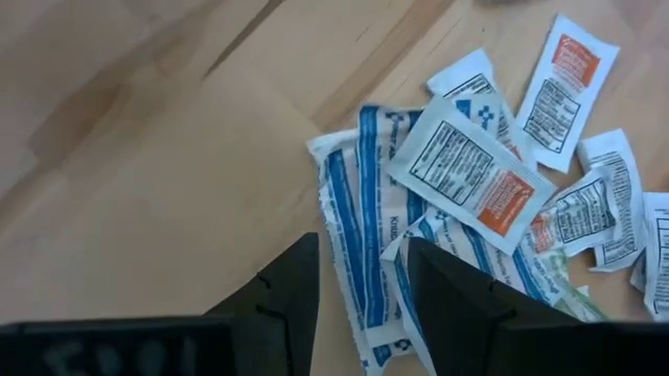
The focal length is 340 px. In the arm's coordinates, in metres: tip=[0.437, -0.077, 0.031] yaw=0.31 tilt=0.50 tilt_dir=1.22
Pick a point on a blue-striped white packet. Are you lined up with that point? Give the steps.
Blue-striped white packet: pixel (355, 226)
Where the gripper would land: (358, 246)
Gap right in the picture ≈ -0.001 m
Gap up in the picture ≈ 0.008 m
Picture right, in the arm's axes = (cos(yaw), sin(yaw)) = (cos(0.31), sin(0.31)) = (0.952, 0.305)
Picture up, in the arm's axes = (-sin(yaw), cos(yaw)) = (-0.305, 0.952)
Move = gap right * picture right + gap up * picture up = -0.001 * (0.952, 0.305) + 0.008 * (-0.305, 0.952) = (-0.003, 0.007) m
Goal = tip + move = (0.437, -0.077) + (-0.003, 0.007) = (0.434, -0.070) m
Distance to move = sqrt((-0.003)^2 + 0.007^2) = 0.008 m
Lined up (within 0.02 m)? 0.008 < 0.02, so yes
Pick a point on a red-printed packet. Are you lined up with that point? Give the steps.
Red-printed packet: pixel (466, 171)
Where the gripper would land: (358, 246)
Gap right in the picture ≈ 0.042 m
Gap up in the picture ≈ 0.026 m
Picture right, in the arm's axes = (cos(yaw), sin(yaw)) = (cos(0.31), sin(0.31)) = (0.952, 0.305)
Picture up, in the arm's axes = (-sin(yaw), cos(yaw)) = (-0.305, 0.952)
Move = gap right * picture right + gap up * picture up = 0.042 * (0.952, 0.305) + 0.026 * (-0.305, 0.952) = (0.032, 0.038) m
Goal = tip + move = (0.437, -0.077) + (0.032, 0.038) = (0.469, -0.039) m
Distance to move = sqrt(0.032^2 + 0.038^2) = 0.050 m
Lined up (within 0.02 m)? 0.050 >= 0.02, so no
